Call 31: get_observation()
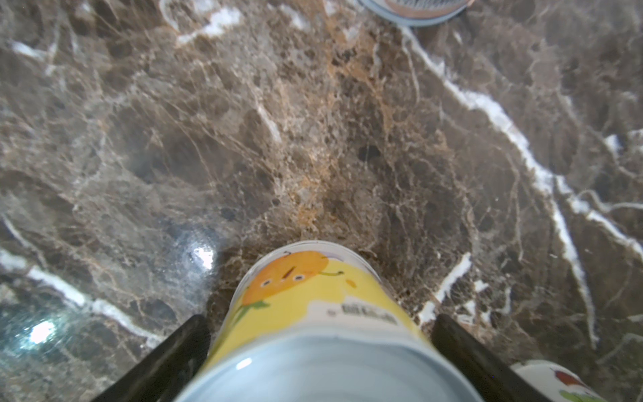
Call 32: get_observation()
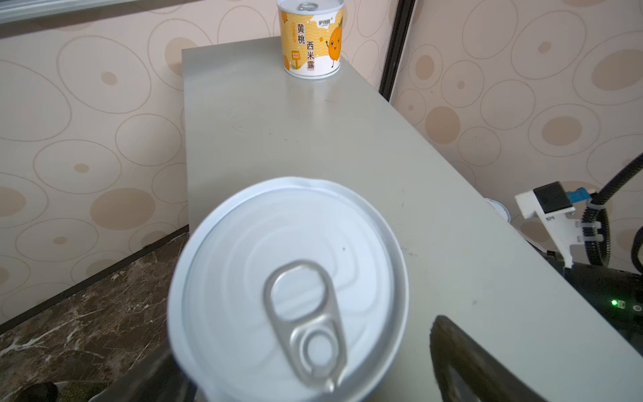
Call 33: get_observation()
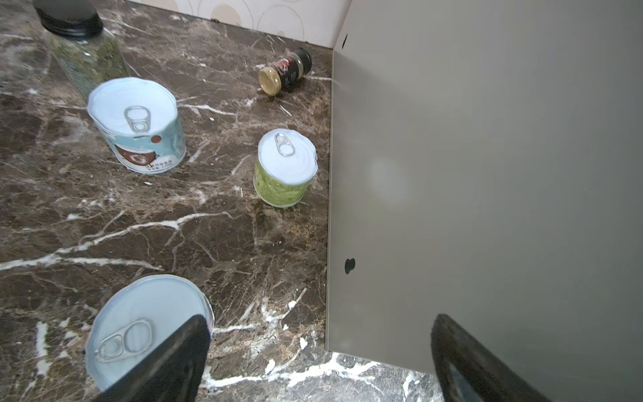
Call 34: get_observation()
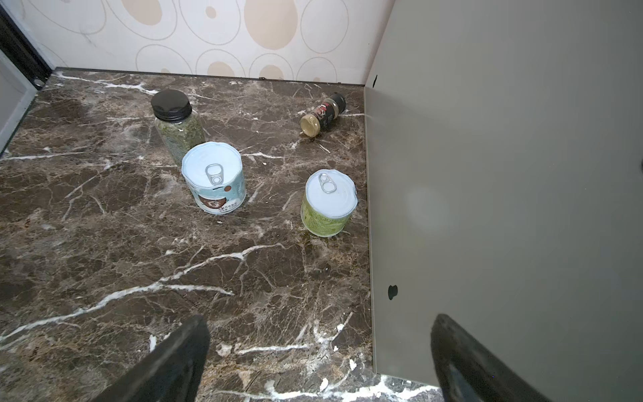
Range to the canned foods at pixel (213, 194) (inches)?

11.5 in

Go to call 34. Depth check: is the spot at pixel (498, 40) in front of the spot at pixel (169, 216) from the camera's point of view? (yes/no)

Yes

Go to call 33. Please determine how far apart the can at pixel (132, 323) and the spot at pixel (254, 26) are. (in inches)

20.9 in

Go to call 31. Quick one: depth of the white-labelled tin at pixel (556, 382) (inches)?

4.1 in

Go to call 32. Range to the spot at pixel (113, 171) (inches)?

16.6 in

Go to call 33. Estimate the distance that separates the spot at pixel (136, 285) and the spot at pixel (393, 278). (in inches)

7.7 in

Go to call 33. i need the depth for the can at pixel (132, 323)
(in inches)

6.4 in

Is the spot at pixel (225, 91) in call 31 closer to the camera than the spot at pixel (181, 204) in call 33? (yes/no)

Yes

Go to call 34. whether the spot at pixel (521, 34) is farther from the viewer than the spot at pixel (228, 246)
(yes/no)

No

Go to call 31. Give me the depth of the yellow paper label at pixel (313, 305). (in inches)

2.0 in

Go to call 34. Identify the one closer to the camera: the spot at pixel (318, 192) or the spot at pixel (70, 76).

The spot at pixel (318, 192)

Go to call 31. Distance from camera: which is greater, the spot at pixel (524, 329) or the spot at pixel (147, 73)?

The spot at pixel (524, 329)

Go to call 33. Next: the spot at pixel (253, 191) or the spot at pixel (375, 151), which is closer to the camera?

The spot at pixel (375, 151)

